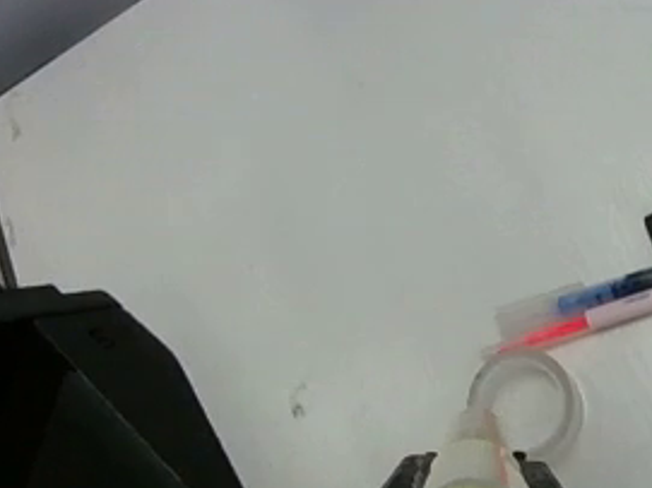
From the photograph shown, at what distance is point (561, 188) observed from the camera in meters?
0.449

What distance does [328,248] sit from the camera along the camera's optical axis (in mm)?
498

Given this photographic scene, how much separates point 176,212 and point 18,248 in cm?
11.1

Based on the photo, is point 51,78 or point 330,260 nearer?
point 330,260

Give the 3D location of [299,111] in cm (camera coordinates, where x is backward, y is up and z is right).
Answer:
(-53.4, 7.1, -1.3)

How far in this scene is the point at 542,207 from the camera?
451 millimetres

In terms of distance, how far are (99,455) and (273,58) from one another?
0.426 m

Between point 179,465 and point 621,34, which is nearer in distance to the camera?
point 179,465

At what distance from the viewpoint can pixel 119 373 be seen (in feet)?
0.523

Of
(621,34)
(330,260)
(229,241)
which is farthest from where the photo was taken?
(229,241)

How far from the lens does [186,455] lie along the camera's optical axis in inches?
5.86

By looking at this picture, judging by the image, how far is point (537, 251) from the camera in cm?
44.4

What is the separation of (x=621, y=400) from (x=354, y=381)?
0.434ft

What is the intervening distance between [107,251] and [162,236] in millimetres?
37

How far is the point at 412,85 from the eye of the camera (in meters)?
0.506

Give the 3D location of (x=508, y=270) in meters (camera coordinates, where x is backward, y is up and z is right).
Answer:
(-0.448, -0.012, 0.087)

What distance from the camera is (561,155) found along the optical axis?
0.455 m

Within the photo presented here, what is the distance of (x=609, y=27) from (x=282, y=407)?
249 millimetres

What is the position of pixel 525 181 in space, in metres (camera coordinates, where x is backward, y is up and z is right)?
(-0.459, 0.031, 0.097)

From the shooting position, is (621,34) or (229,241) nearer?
(621,34)

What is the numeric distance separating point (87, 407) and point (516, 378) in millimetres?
302

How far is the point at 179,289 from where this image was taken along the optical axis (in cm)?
53.3

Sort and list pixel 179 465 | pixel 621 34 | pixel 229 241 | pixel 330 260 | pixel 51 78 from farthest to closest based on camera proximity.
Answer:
pixel 51 78 > pixel 229 241 > pixel 330 260 > pixel 621 34 > pixel 179 465
